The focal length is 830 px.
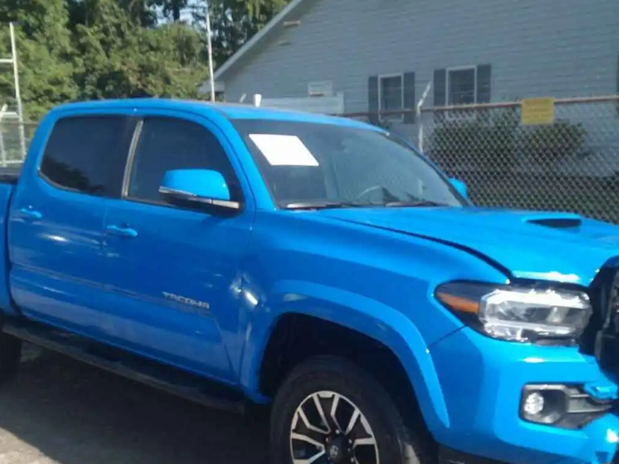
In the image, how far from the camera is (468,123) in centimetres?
1411

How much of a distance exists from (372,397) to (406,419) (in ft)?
0.56

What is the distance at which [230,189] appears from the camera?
4.02 metres

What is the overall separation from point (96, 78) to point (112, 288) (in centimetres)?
3125

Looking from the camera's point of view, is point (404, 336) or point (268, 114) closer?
point (404, 336)

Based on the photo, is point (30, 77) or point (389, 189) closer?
point (389, 189)

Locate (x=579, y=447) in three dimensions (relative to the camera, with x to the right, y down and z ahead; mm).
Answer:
(994, 796, 3050)

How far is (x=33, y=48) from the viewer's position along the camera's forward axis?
3183 centimetres

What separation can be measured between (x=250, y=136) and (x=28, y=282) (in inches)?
72.5

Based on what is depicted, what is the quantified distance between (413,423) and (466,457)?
10.3 inches

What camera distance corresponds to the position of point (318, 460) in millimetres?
3531

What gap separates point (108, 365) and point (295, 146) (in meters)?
1.56

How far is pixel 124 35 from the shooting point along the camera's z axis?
1366 inches

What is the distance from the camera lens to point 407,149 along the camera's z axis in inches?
202

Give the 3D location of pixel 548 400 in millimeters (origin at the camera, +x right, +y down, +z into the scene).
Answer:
(880, 624, 3059)

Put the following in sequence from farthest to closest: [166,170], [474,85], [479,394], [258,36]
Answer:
[258,36] > [474,85] > [166,170] > [479,394]

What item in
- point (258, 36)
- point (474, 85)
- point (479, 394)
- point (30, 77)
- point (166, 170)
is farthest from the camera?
point (30, 77)

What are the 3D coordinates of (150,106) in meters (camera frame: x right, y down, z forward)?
(-0.89, -0.70, 4.72)

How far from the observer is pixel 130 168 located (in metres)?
4.63

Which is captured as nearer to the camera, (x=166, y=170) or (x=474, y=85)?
(x=166, y=170)

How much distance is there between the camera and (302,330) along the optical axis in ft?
12.2

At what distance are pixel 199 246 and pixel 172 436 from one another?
147 centimetres

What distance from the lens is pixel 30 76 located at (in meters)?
31.0
